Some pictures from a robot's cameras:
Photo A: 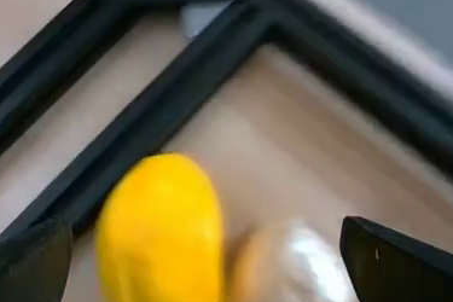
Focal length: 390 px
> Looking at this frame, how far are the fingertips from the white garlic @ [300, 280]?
About 4.4 centimeters
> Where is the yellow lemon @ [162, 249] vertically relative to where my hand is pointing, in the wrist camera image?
1.3 centimeters down
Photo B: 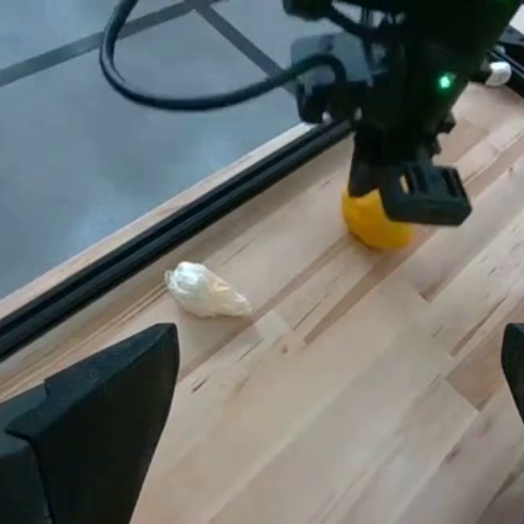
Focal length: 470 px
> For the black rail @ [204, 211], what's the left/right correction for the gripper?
9.8 centimeters left
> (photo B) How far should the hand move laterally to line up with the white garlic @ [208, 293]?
8.3 centimeters left
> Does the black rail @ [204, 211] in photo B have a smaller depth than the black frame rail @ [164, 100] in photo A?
Nope
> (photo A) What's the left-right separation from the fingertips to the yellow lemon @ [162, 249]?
1.4 centimeters left
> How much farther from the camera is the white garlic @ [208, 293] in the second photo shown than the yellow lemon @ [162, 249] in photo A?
23.5 centimeters
